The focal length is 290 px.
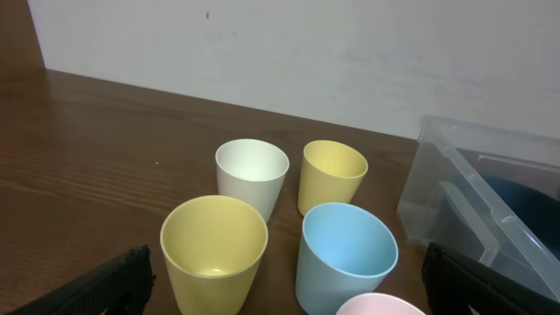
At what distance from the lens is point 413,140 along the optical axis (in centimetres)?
60.3

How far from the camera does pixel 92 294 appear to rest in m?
0.066

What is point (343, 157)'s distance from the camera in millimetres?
350

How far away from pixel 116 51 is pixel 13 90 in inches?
7.32

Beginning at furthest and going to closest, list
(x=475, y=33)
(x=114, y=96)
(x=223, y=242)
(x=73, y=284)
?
(x=114, y=96) → (x=475, y=33) → (x=223, y=242) → (x=73, y=284)

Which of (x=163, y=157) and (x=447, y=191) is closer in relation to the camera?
(x=447, y=191)

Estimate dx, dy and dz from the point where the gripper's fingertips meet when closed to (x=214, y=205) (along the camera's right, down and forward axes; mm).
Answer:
(-55, 6, 144)

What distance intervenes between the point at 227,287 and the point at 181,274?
1.23 inches

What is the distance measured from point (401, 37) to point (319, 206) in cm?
39.6

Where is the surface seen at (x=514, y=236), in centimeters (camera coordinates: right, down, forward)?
(14.3, 4.8, 17.2)

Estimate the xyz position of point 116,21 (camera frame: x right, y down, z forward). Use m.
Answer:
(-0.314, -0.261, 0.536)

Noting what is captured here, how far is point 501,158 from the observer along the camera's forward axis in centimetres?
36.1

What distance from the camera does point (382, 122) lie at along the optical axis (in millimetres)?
584

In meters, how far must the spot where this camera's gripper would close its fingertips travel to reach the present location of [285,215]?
0.262

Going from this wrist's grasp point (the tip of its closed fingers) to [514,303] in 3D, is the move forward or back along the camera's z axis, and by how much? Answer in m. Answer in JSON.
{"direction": "back", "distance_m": 0.039}

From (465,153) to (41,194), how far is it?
1.661ft

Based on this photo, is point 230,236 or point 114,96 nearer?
point 230,236

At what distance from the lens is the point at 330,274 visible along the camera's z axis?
206 millimetres

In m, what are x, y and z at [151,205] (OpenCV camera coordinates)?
(-0.152, 0.055, 0.331)

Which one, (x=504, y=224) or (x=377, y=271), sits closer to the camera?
(x=504, y=224)

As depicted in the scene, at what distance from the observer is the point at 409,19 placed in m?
0.481

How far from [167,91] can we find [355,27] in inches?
15.59

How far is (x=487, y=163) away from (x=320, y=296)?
0.292 metres

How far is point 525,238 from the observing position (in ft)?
0.558

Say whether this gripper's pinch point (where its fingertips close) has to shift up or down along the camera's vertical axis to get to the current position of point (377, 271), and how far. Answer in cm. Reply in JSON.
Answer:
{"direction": "down", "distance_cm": 6.1}

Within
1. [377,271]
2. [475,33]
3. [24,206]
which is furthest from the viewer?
[475,33]

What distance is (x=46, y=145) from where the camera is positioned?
38.9 centimetres
